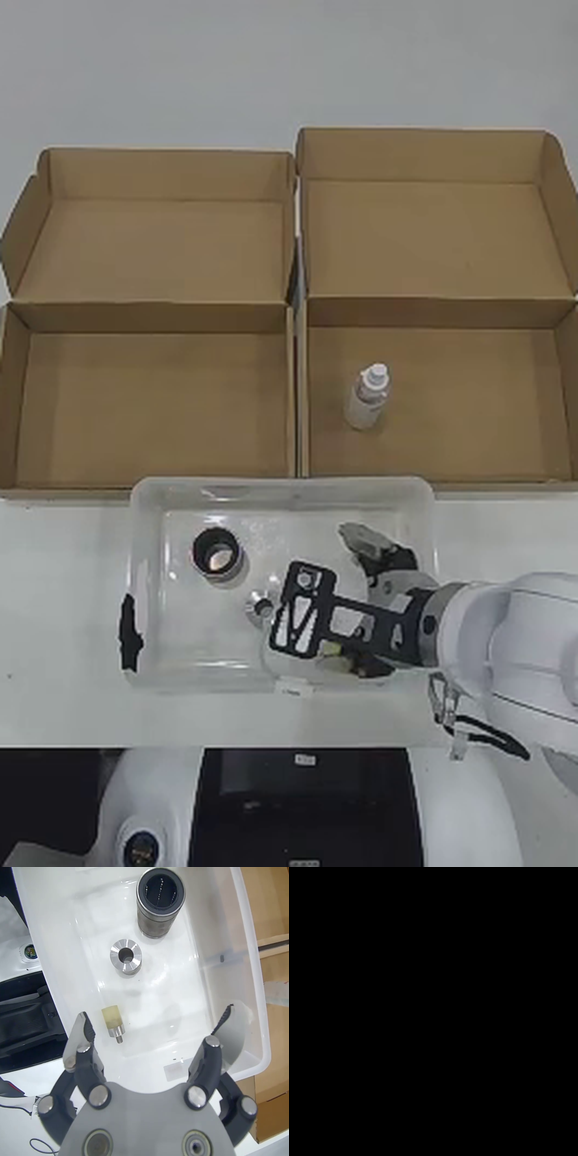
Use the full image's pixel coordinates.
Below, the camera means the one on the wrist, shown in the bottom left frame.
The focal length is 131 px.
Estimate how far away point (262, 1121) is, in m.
0.235
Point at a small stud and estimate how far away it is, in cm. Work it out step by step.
Position in the image: (112, 1022)
Opposite edges: (109, 1006), (120, 1042)
Size in the image = sqrt((120 - 109)^2 + (1042 - 1006)^2) = 38 px
True size: about 6.4 cm
Depth = focal length * true size / size in the image = 131 * 6.4 / 38 = 22.1 cm
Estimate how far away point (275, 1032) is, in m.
0.240
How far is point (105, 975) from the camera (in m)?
0.208
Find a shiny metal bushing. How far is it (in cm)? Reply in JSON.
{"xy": [125, 956], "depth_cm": 16.9}
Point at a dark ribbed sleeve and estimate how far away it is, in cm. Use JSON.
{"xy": [160, 902], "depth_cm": 16.4}
